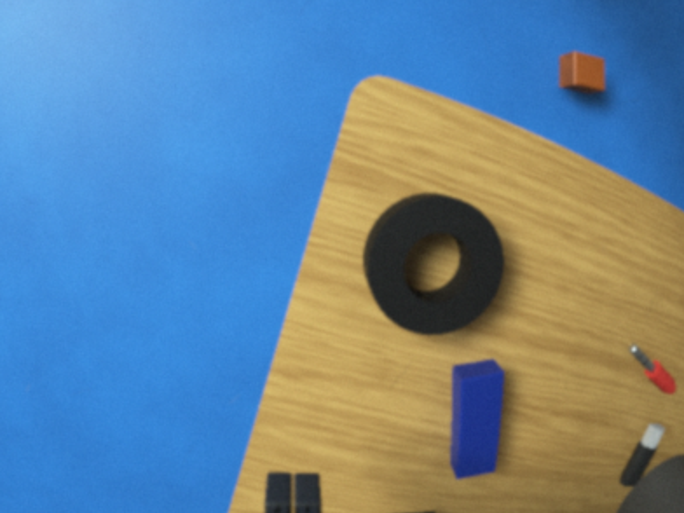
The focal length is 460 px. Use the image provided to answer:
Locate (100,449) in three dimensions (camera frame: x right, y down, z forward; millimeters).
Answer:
(-145, 117, 232)

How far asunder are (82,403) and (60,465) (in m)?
0.060

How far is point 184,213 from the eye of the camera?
206 millimetres

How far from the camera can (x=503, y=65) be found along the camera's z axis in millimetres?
200

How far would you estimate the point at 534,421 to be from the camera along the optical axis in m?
0.245

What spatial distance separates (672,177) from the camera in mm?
218

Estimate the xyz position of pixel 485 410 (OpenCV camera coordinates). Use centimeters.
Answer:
(7.6, 7.9, 22.0)

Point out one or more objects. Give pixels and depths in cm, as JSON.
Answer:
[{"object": "plug", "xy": [653, 370], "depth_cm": 23.4}, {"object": "block", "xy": [475, 417], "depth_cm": 22.0}]

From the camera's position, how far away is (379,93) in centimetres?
19.9

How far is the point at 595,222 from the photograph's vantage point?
0.220 m

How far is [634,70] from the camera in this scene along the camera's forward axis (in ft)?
0.668

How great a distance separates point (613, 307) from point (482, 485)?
13.4 centimetres

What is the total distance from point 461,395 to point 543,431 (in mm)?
80

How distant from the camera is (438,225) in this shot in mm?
195

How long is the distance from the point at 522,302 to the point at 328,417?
4.70 inches
